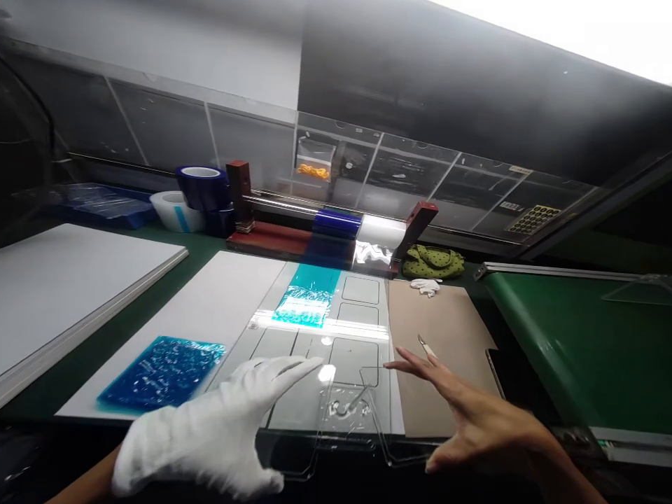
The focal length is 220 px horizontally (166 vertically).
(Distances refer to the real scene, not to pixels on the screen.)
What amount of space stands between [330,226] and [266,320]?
37.7 cm

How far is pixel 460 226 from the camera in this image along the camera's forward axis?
75.3 cm

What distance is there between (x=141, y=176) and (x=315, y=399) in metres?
1.003

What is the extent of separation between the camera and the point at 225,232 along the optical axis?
773 millimetres

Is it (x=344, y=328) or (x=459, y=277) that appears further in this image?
(x=459, y=277)

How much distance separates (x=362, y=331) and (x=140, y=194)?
925 mm

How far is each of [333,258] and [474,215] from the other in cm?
52.8

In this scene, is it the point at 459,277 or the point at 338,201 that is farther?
the point at 459,277

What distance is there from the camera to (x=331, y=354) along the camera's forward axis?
0.503 metres

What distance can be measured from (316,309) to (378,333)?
0.187 m

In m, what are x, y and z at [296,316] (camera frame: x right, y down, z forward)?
(-0.099, 0.219, 0.569)

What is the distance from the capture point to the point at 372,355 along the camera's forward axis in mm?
515

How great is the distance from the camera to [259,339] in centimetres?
51.3

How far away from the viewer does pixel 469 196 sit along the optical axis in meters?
0.659

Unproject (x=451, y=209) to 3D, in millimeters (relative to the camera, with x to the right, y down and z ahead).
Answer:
(397, -193, 712)

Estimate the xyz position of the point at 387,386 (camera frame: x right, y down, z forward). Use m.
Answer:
(0.112, 0.387, 0.464)

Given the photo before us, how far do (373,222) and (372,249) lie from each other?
108 millimetres

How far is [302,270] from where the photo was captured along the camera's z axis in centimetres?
65.3

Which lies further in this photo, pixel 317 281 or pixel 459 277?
pixel 459 277

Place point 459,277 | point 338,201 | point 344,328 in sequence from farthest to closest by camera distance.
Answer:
point 459,277 > point 338,201 > point 344,328

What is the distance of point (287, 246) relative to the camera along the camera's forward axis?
712 mm

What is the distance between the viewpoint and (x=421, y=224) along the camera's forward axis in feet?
1.978

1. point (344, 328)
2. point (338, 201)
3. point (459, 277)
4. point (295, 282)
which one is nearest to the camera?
point (344, 328)
